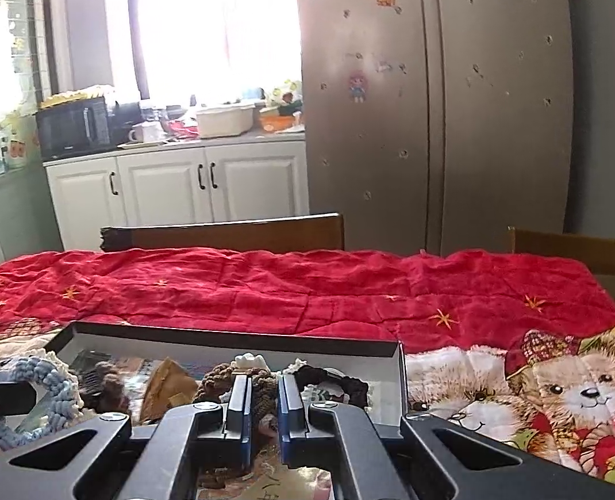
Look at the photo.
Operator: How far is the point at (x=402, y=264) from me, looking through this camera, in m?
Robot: 0.55 metres
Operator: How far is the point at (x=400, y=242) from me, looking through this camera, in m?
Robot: 1.42 metres
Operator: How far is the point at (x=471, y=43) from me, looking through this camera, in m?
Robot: 1.15 metres
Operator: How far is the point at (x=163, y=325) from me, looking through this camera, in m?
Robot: 0.44 metres
